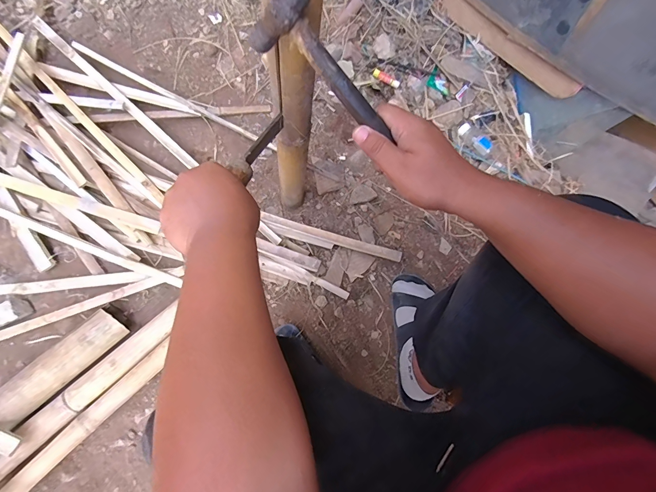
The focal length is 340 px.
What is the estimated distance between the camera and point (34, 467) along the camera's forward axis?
0.60 metres

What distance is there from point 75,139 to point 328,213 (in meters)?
0.57

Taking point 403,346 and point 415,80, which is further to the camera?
point 415,80

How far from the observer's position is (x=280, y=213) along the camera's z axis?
77.6cm

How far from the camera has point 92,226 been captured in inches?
27.99

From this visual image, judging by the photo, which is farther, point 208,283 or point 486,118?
point 486,118

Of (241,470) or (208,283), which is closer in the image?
(241,470)

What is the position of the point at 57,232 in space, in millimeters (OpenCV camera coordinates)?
(-536, -26, 680)

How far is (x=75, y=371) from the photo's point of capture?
0.62 meters

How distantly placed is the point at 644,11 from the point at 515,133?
28.9 centimetres

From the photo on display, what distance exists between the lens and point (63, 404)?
0.61 m

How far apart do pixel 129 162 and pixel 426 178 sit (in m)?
0.67

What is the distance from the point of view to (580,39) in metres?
0.69

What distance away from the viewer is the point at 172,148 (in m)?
0.76

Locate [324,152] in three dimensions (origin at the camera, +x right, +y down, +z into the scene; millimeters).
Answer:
(-8, -227, 834)

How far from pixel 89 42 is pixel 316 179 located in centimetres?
69.5

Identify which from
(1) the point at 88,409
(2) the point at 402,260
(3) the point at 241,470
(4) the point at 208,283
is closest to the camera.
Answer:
(3) the point at 241,470

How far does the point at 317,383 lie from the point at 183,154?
0.62 m

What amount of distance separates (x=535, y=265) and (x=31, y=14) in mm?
1261

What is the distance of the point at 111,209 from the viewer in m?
0.69

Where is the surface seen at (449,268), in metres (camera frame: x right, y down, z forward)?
(0.279, 0.052, 0.786)

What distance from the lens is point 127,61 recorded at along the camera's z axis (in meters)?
0.89

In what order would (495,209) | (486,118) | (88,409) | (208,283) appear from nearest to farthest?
1. (208,283)
2. (495,209)
3. (88,409)
4. (486,118)
